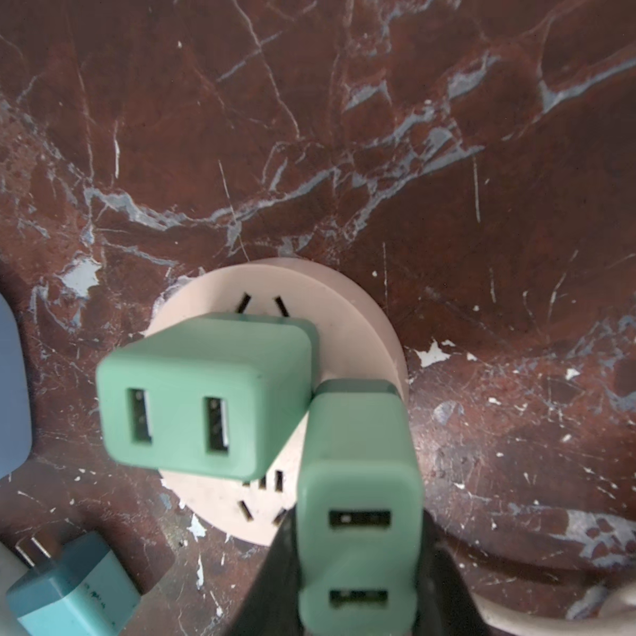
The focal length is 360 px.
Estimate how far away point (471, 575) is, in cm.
15.9
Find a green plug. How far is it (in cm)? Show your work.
Position in the image: (361, 480)
Opposite edges: (296, 508), (423, 508)
Apparent size = 423 − 296 = 127 px
True size ≈ 2.5 cm
Depth = focal length × true size ÷ apparent size = 360 × 2.5 ÷ 127 = 7.1 cm
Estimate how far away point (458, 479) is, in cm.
15.1
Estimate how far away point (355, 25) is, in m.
0.124
